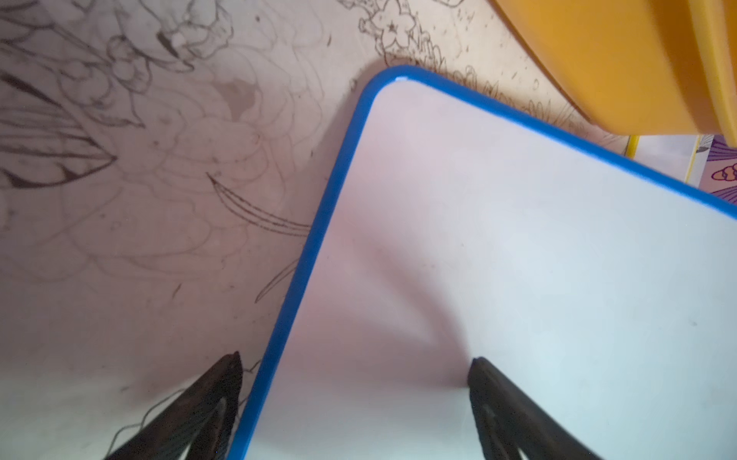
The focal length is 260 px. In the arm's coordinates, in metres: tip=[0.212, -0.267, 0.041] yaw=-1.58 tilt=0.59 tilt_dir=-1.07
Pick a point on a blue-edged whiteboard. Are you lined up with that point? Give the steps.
Blue-edged whiteboard: pixel (495, 242)
Spot straight below the gripper: (327, 332)
Offset right in the image ≈ 0.056 m
Offset up in the image ≈ 0.042 m
Image right, in the arm's axes = (cos(yaw), sin(yaw)) = (cos(-1.58), sin(-1.58)) = (-0.009, -1.000)
Image up, in the arm's axes = (-sin(yaw), cos(yaw)) = (1.000, -0.009)
Move = offset right · image right + offset up · image up = 0.056 · (-0.009, -1.000) + 0.042 · (1.000, -0.009) = (0.041, -0.056) m
Goal = tip + move = (0.212, -0.267) + (0.041, -0.056) = (0.253, -0.323) m
Distance to move = √(0.041² + (-0.056)²) = 0.069 m
Lined up (within 0.02 m)? 0.069 ≥ 0.02, so no
